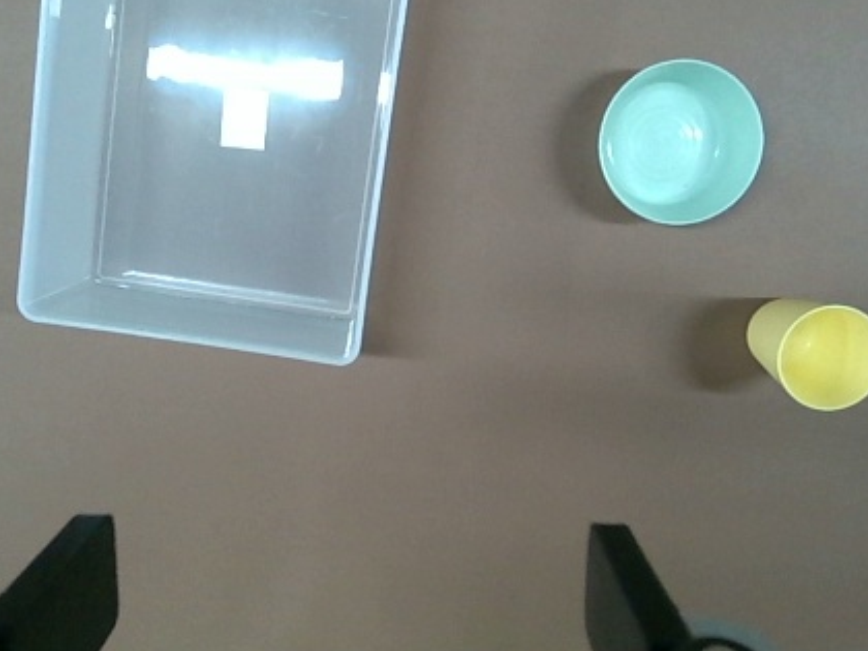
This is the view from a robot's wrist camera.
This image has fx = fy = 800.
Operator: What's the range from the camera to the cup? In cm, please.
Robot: About 61.0 cm.
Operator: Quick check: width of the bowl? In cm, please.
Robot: About 12.2 cm.
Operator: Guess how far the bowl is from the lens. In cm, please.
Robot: About 62.7 cm.
